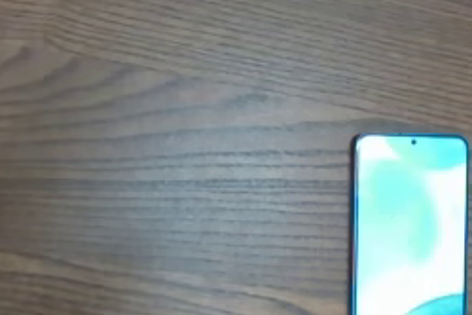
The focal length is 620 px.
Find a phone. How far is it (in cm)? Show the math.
Location: (412, 166)
Opposite edges: (350, 257), (464, 260)
Size in the image = √((464 - 350)² + (260 - 257)²) = 114 px
True size ≈ 7.5 cm
Distance from the camera = focal length · true size / size in the image = 620 · 7.5 / 114 = 40.8 cm
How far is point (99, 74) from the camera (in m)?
0.372
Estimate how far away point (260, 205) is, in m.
0.385
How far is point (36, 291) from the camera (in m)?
0.371
